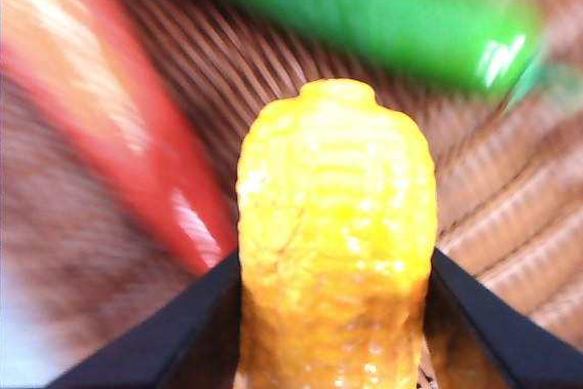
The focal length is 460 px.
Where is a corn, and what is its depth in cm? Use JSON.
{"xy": [335, 188], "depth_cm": 8.7}
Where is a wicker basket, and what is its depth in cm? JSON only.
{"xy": [547, 193], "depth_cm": 17.2}
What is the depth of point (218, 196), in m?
0.17
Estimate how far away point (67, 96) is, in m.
0.14
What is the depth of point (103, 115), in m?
0.14
